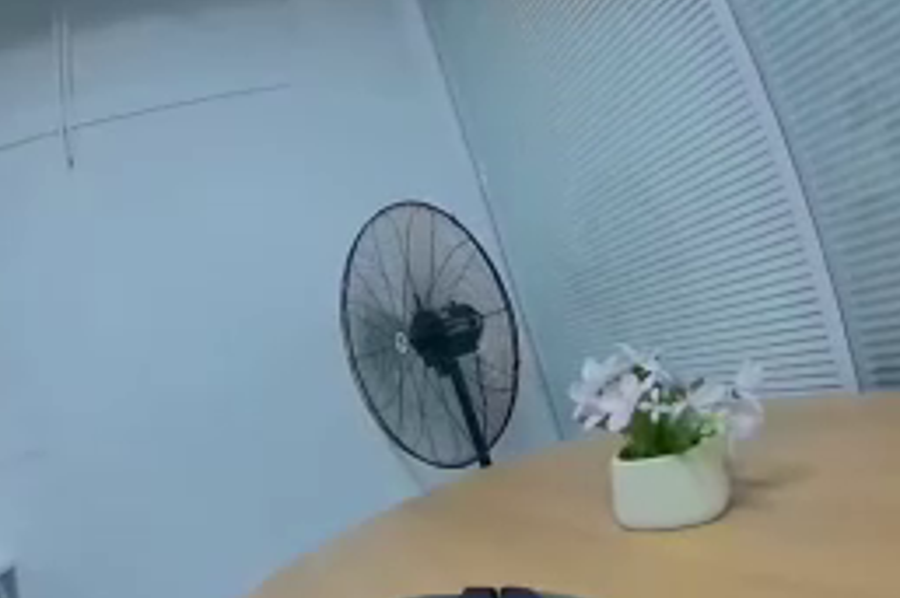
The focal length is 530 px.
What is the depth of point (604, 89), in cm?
114.7
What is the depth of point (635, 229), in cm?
119.8
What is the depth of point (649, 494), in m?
0.52
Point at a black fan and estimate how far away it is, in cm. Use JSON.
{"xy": [428, 319], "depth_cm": 150.7}
